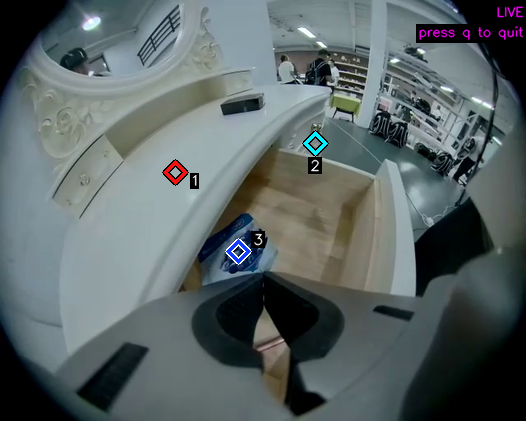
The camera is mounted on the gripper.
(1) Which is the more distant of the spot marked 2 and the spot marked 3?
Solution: The spot marked 2
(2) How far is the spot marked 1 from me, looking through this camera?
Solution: Approximately 99 millimetres
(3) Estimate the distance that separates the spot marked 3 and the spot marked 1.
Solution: Approximately 134 millimetres
